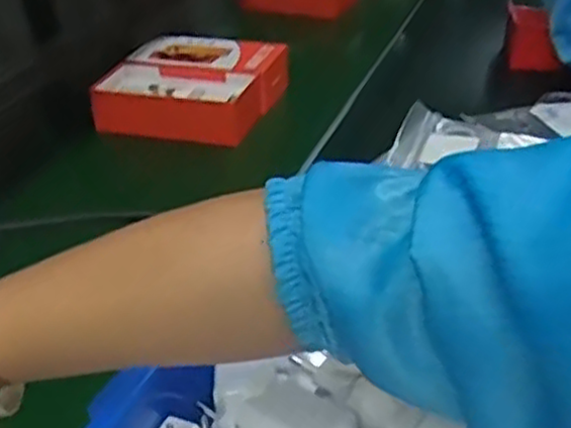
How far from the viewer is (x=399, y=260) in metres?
0.265

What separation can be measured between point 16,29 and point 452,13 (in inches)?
40.82

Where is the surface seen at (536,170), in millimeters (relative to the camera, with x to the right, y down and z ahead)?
(83, -15, 251)

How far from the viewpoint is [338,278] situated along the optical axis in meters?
0.280

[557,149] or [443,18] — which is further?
[443,18]

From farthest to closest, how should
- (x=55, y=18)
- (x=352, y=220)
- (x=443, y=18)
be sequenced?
1. (x=55, y=18)
2. (x=443, y=18)
3. (x=352, y=220)

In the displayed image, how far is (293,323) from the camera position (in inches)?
11.93

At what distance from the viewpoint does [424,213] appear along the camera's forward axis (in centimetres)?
26.7

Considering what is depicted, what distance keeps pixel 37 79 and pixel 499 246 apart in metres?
1.488

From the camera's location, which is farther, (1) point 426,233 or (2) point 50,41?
(2) point 50,41

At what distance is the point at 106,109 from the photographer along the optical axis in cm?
83.3

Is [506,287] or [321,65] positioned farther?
[321,65]

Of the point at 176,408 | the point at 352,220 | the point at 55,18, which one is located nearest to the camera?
the point at 352,220

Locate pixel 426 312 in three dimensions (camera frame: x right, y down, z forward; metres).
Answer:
(0.050, 0.035, 0.266)

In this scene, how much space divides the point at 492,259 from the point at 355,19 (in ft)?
3.186

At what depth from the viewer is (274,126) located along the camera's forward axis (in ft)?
2.973

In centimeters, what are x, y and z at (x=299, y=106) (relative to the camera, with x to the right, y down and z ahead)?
(2.5, -19.5, 135.0)

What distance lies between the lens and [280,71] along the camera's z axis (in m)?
0.879

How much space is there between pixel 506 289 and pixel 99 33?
63.10 inches

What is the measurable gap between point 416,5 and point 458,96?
5.76 inches

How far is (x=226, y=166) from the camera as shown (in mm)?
887

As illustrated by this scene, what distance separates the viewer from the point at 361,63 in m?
1.188

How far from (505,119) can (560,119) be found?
6.1cm
